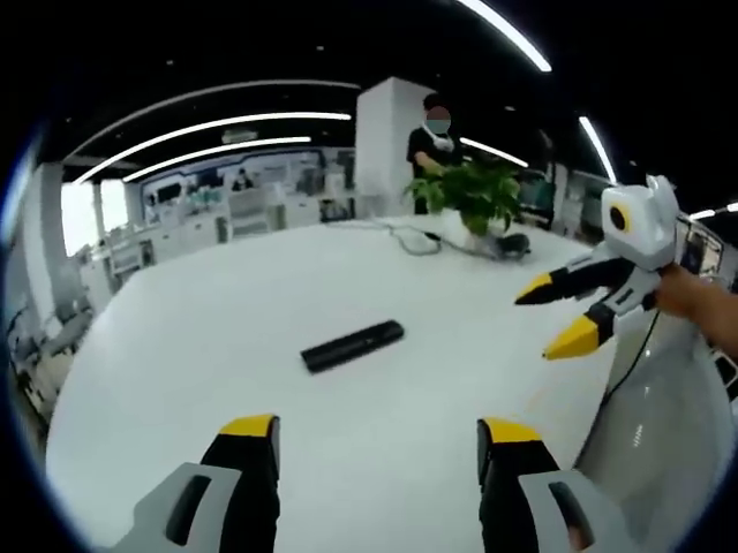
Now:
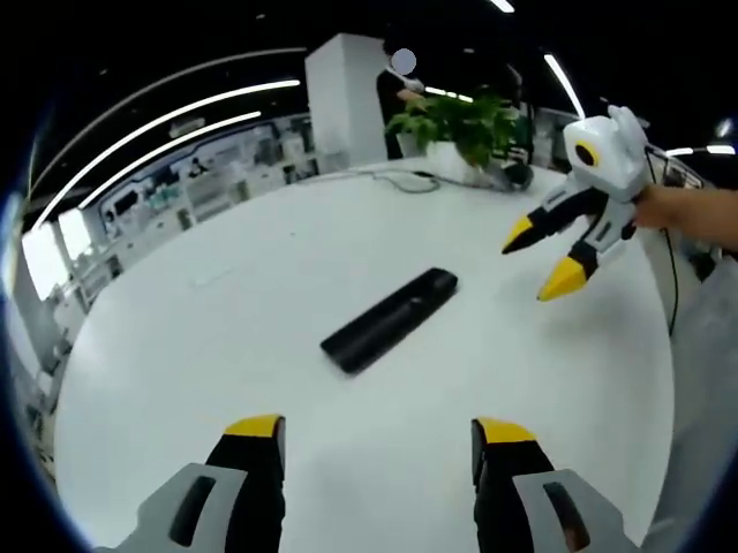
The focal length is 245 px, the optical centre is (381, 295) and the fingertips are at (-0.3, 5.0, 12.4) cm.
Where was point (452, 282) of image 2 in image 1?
[401, 333]
